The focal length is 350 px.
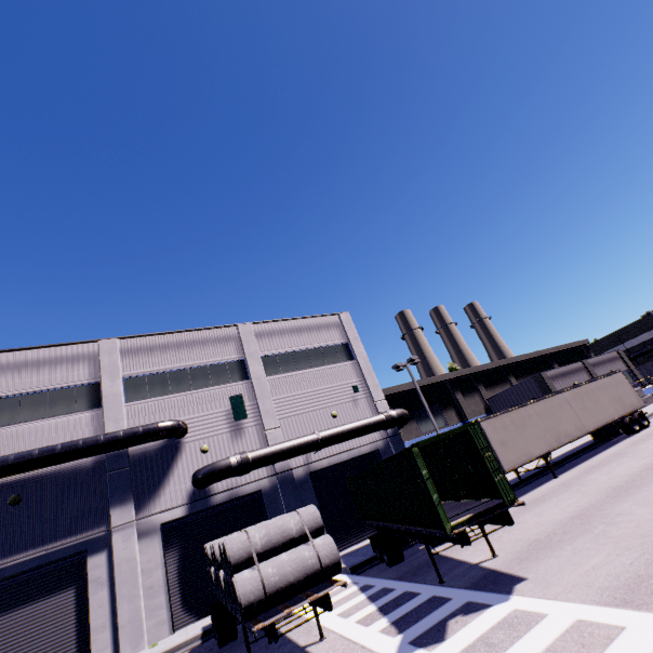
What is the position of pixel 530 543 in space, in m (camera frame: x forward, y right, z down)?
(10.26, 6.12, 6.55)

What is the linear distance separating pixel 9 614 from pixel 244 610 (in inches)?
563

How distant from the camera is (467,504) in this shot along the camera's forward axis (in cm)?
1028

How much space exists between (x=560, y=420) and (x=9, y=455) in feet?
92.7

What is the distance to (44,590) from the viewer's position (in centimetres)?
1444

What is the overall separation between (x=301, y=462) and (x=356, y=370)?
25.5 feet

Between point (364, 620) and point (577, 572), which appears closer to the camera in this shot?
point (577, 572)

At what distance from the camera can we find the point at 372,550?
16.2m

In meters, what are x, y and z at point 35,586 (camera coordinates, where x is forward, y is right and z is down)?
(14.41, -12.20, 10.95)

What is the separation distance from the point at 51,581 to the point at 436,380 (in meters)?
35.4

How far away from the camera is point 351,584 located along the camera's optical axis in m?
13.1

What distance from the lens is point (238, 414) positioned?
20.5m

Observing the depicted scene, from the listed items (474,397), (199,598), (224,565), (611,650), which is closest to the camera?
(611,650)

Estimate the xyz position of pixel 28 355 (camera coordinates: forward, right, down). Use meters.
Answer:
(18.58, -15.93, 1.62)

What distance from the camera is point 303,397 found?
2277cm

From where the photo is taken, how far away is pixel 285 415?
2172 centimetres

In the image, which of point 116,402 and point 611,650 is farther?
point 116,402

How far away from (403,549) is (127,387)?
1661 cm

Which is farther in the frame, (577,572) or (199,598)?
(199,598)

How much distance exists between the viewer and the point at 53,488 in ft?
52.7

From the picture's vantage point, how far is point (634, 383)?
133ft

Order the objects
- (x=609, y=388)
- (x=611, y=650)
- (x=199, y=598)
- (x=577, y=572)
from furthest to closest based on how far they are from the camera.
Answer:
(x=609, y=388)
(x=199, y=598)
(x=577, y=572)
(x=611, y=650)

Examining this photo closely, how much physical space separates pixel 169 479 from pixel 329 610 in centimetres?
1320
